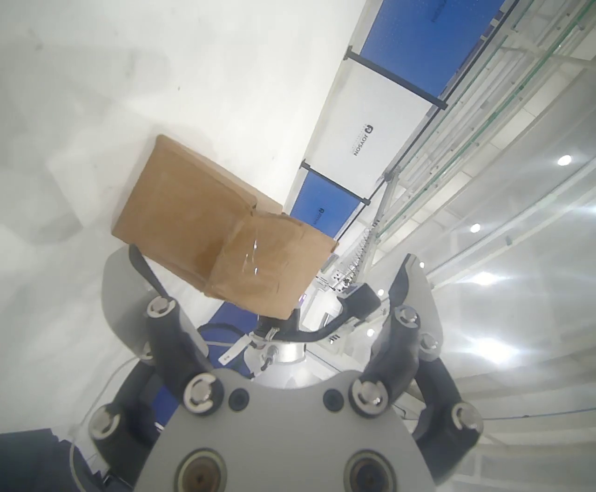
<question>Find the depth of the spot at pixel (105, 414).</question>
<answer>Approx. 6.5 cm</answer>
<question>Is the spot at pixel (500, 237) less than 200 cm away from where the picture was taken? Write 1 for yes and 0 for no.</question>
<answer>0</answer>
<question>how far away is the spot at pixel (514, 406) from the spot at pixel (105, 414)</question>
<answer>Approx. 625.0 cm</answer>
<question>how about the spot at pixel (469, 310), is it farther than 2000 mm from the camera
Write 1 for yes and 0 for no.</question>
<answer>1</answer>
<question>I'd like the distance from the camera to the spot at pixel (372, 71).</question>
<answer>Approx. 234.9 cm</answer>
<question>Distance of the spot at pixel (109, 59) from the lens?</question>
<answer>Approx. 9.2 cm</answer>
